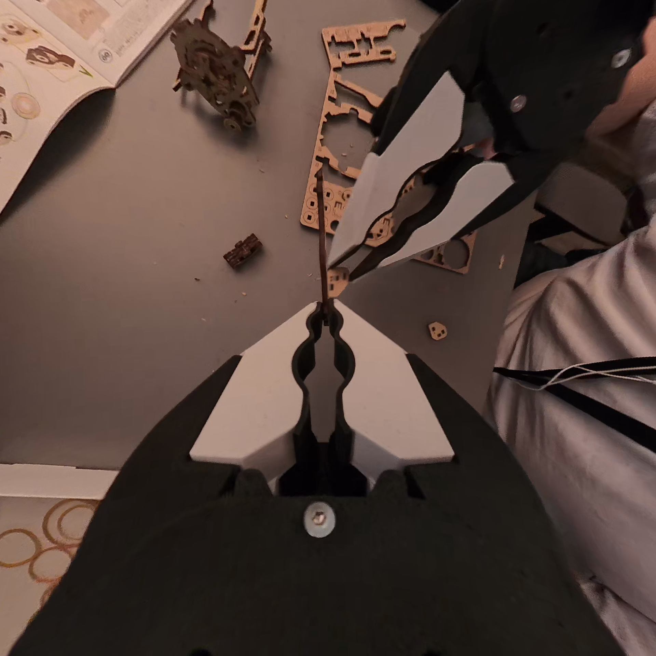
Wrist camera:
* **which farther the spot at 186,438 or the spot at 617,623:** the spot at 617,623
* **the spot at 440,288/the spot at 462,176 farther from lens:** the spot at 440,288
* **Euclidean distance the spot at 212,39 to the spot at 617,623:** 54.7 cm
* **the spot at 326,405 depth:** 26.1 cm
